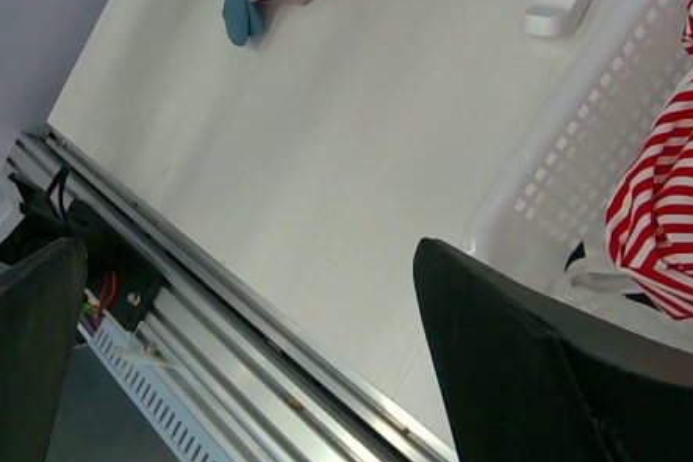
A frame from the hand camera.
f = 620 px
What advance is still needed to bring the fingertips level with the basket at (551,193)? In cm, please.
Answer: 13 centimetres ahead.
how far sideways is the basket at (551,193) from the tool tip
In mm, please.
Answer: Probably 174 millimetres to the right.
